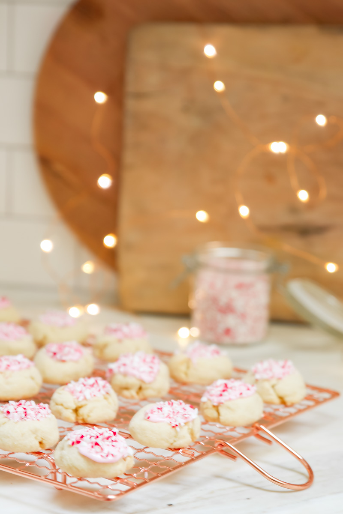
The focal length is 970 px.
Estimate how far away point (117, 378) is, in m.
0.767
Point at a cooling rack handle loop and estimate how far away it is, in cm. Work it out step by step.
Position in the image: (260, 469)
Opposite edges: (219, 440), (312, 479)
Size in pixels = sqrt((312 - 219)^2 + (479 - 440)^2) = 101 px
True size: about 6.8 cm
Depth = focal length * true size / size in pixels = 970 * 6.8 / 101 = 65.3 cm
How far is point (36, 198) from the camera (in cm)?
112.0
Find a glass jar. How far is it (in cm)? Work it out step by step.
Position in the image: (231, 293)
Opposite edges: (230, 245), (231, 342)
Size in pixels = sqrt((231 - 230)^2 + (342 - 245)^2) = 97 px
True size: about 9.7 cm
Depth = focal length * true size / size in pixels = 970 * 9.7 / 97 = 97.0 cm
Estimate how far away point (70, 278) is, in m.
1.138
